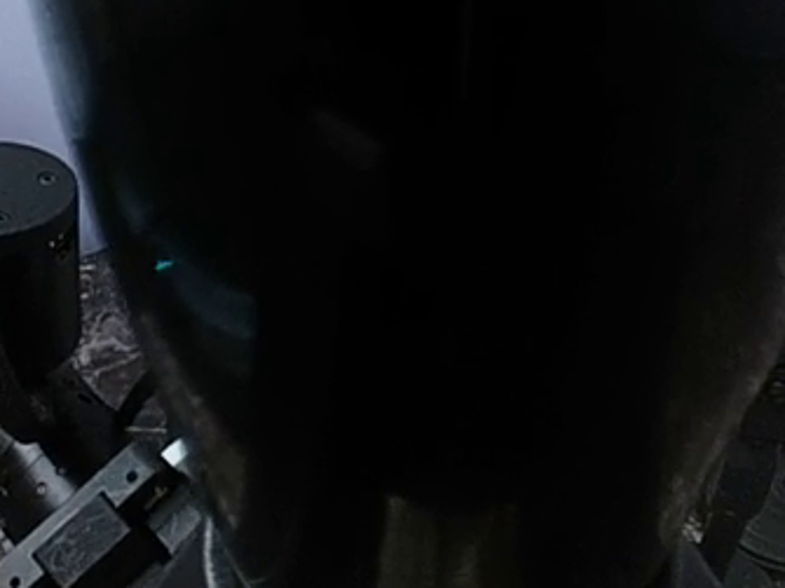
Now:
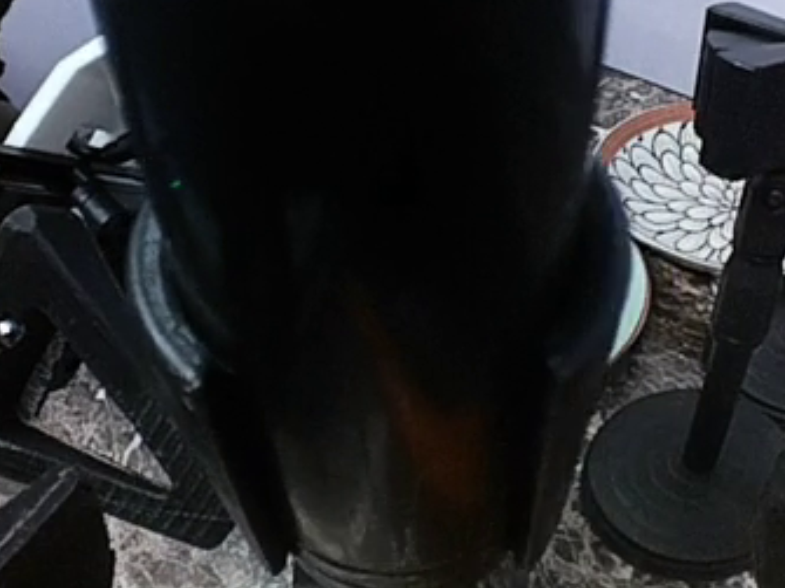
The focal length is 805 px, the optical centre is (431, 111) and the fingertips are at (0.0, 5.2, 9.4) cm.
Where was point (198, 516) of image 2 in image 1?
out of view
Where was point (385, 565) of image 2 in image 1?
out of view
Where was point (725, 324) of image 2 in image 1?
[722, 499]
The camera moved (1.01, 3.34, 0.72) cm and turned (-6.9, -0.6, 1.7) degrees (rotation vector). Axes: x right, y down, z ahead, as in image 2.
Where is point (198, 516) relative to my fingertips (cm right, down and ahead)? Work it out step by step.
Match in image 1: out of view, so can't triangulate
Depth by eye ≈ 15.0 cm
Right of the camera ≈ -4.9 cm
Down from the camera ≈ 8.5 cm
Offset = (right, down, depth) − fingertips = (-4.9, 8.5, 15.0) − (0.0, 5.2, 9.4) = (-4.9, 3.3, 5.6) cm
Between the fingers? no
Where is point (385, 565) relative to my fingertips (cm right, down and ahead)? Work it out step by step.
Match in image 1: out of view, so can't triangulate
Depth by eye ≈ 8.2 cm
Right of the camera ≈ -0.5 cm
Down from the camera ≈ 5.2 cm
Offset = (right, down, depth) − fingertips = (-0.5, 5.2, 8.2) − (0.0, 5.2, 9.4) = (-0.5, 0.0, -1.2) cm
Between the fingers? yes
